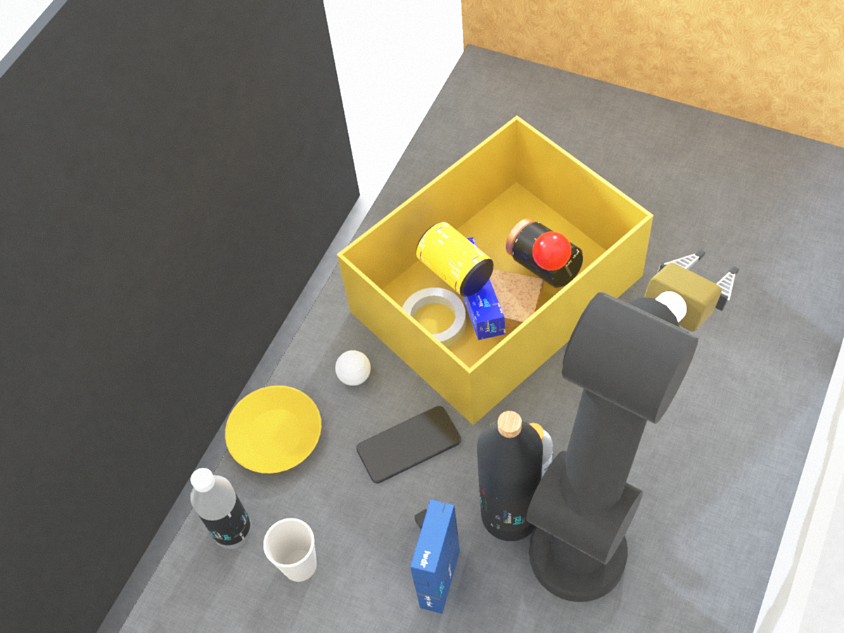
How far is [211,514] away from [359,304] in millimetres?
439

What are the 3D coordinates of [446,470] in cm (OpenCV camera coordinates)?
(3.8, 23.8, 170.0)

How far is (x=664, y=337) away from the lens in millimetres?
1199

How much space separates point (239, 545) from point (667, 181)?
3.201ft

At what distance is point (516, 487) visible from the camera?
1461 mm

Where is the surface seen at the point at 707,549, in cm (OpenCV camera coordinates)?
(41.7, 34.1, 160.5)

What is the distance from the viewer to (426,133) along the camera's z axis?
2.065m

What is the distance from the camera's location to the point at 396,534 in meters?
1.651

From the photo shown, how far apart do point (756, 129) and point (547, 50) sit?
0.418 meters

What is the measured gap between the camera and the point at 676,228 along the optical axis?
1.910 meters

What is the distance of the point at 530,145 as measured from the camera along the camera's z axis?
1865 millimetres

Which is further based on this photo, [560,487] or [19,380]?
[19,380]

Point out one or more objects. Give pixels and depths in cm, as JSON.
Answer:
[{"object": "bottle", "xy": [508, 475], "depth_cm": 143.4}, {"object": "plate", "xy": [273, 429], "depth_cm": 175.4}]

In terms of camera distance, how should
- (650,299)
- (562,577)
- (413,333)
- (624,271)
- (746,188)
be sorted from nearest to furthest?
(650,299)
(562,577)
(413,333)
(624,271)
(746,188)

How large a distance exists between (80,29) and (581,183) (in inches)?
32.17

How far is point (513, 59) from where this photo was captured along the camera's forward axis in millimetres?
2150

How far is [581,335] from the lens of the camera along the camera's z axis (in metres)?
1.214

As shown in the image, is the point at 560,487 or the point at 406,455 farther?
the point at 406,455
